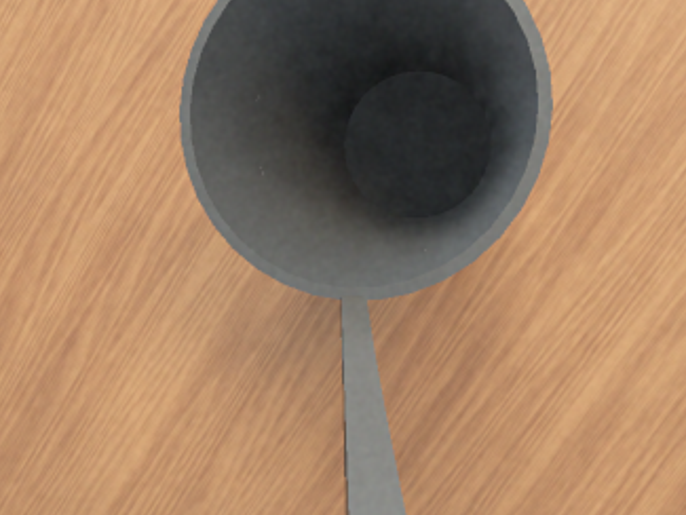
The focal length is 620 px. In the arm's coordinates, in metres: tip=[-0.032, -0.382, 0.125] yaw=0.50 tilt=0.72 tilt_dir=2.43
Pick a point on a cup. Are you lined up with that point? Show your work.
Cup: pixel (366, 108)
Going straight down, the gripper lands at: (355, 246)
Error right in the picture ≈ 0.007 m
Error up in the picture ≈ 0.056 m
Picture right, in the arm's axes = (cos(yaw), sin(yaw)) = (cos(0.50), sin(0.50)) = (0.878, 0.479)
Picture up, in the arm's axes = (-sin(yaw), cos(yaw)) = (-0.479, 0.878)
Move = error right × picture right + error up × picture up = 0.007 × (0.878, 0.479) + 0.056 × (-0.479, 0.878) = (-0.021, 0.053) m
Goal = tip + move = (-0.032, -0.382) + (-0.021, 0.053) = (-0.053, -0.329) m
Distance to move = √((-0.021)² + 0.053²) = 0.057 m
Lined up (within 0.02 m)? 0.057 ≥ 0.02, so no
